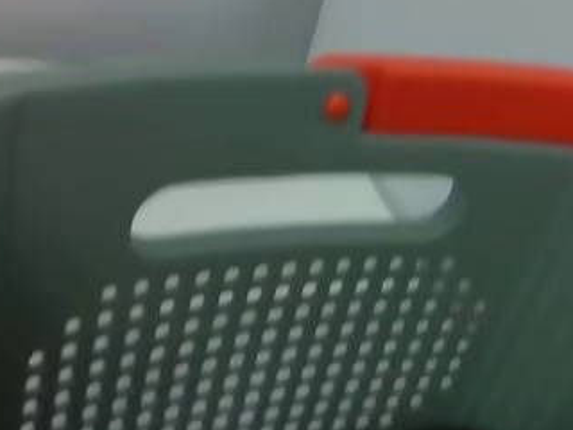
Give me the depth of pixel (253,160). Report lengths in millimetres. 318 millimetres.
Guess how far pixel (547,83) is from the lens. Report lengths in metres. 0.339 metres.
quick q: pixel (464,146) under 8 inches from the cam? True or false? False.
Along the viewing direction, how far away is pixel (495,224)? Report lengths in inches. 14.6 inches.
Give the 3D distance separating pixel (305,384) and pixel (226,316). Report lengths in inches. 2.1 inches.
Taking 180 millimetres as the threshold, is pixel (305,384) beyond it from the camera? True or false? True.
